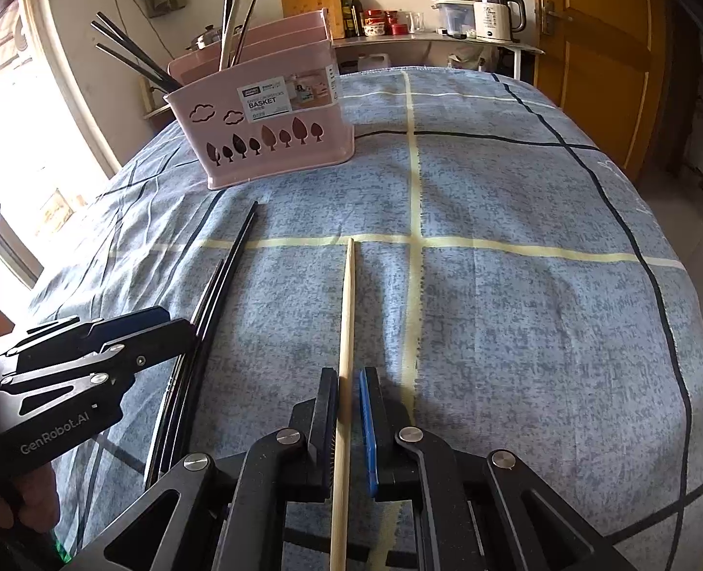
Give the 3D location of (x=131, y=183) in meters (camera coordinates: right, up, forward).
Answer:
(-0.334, 0.163, 0.347)

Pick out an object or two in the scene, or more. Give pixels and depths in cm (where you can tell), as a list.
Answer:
- kettle [495, 15]
- pale wooden chopstick [347, 316]: 14.0 cm
- cloth-covered table [517, 293]: 13.6 cm

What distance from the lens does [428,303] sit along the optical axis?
0.464 feet

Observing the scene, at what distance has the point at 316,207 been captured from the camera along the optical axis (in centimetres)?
20.5

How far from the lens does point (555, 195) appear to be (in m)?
0.176

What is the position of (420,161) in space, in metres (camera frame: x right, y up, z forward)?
(0.055, 0.099, 0.220)

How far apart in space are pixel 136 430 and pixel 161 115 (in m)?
1.740

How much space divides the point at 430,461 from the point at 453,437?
4.5 cm

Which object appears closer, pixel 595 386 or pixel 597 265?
pixel 595 386

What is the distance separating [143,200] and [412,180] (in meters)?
0.305

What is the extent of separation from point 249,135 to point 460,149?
0.181 meters

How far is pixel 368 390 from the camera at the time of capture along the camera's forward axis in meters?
0.100

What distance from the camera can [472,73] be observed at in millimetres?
398

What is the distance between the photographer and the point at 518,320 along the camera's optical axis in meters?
0.128

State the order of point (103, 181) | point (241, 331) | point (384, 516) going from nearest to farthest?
point (384, 516) → point (241, 331) → point (103, 181)

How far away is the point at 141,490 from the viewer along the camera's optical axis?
9.8cm

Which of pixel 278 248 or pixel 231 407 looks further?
pixel 278 248

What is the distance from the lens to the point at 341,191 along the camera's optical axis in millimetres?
210
